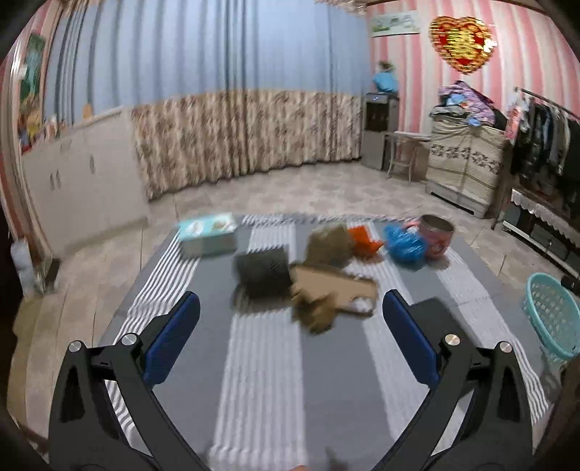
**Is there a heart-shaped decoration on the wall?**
Yes, there is.

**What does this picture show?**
A robot gripper's two dark jaws reach toward a striped grey table scattered with small objects, in a tiled room with curtains and a clothes rack.

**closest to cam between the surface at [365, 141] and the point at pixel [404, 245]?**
the point at pixel [404, 245]

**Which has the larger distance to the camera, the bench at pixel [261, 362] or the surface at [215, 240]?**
the surface at [215, 240]

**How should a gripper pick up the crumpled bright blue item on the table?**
Pinch it gently from above and lift slowly, since it looks soft and crumpled.

